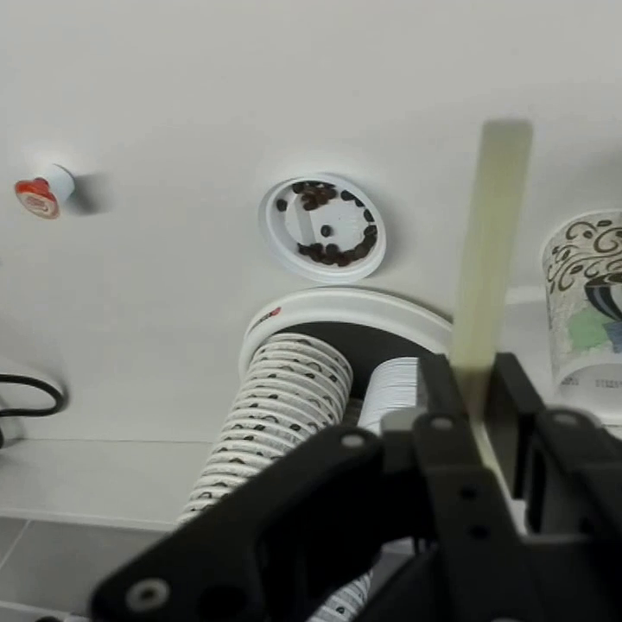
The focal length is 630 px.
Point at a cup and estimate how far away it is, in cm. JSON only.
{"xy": [612, 364], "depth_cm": 33.7}
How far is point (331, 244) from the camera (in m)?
0.481
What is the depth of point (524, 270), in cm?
45.2
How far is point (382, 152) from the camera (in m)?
0.409
